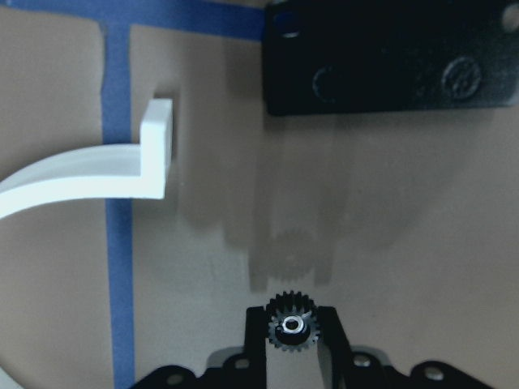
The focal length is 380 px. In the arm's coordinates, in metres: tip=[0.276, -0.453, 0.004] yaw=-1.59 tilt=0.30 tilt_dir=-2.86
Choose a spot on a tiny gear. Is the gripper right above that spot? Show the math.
Tiny gear: at (290, 312)
Going straight down, the gripper lands at: (290, 330)
Gap right in the picture ≈ -0.001 m
Gap up in the picture ≈ 0.015 m
Picture right, in the arm's axes = (cos(yaw), sin(yaw)) = (cos(-1.59), sin(-1.59)) = (-0.019, -1.000)
Picture up, in the arm's axes = (-sin(yaw), cos(yaw)) = (1.000, -0.019)
Move = gap right × picture right + gap up × picture up = -0.001 × (-0.019, -1.000) + 0.015 × (1.000, -0.019) = (0.015, 0.001) m
Goal = tip + move = (0.276, -0.453) + (0.015, 0.001) = (0.291, -0.452) m
Length of the move = √(0.015² + 0.001²) = 0.015 m
Lined up (within 0.02 m)? 0.015 < 0.02, so yes
